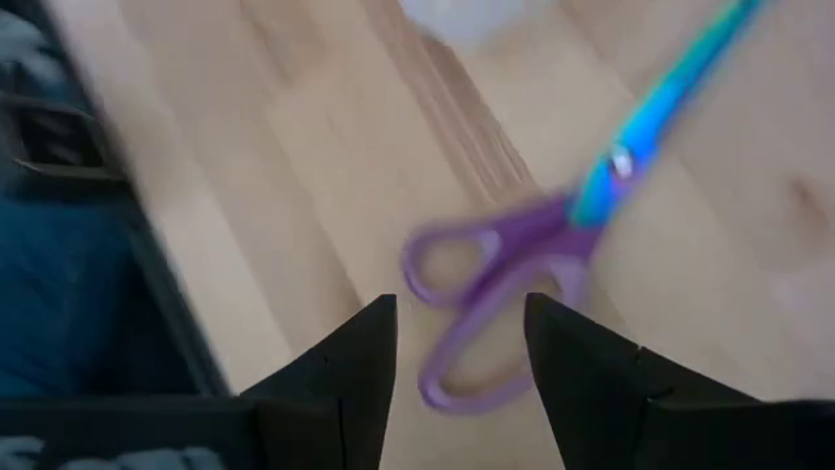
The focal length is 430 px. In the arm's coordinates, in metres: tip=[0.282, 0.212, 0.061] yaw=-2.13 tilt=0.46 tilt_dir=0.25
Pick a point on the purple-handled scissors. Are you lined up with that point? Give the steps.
Purple-handled scissors: at (523, 282)
Going straight down, the gripper lands at: (501, 275)
Gap right in the image ≈ 0.009 m
Gap up in the image ≈ -0.003 m
Image right, in the arm's axes = (cos(yaw), sin(yaw)) = (cos(-2.13), sin(-2.13)) = (-0.531, -0.848)
Image up, in the arm's axes = (-sin(yaw), cos(yaw)) = (0.848, -0.531)
Move = gap right × image right + gap up × image up = 0.009 × (-0.531, -0.848) + (-0.003) × (0.848, -0.531) = (-0.007, -0.006) m
Target = tip + move = (0.282, 0.212) + (-0.007, -0.006) = (0.275, 0.206) m
Distance to move = √((-0.007)² + (-0.006)²) = 0.009 m
Lined up (within 0.02 m)? 0.009 < 0.02, so yes
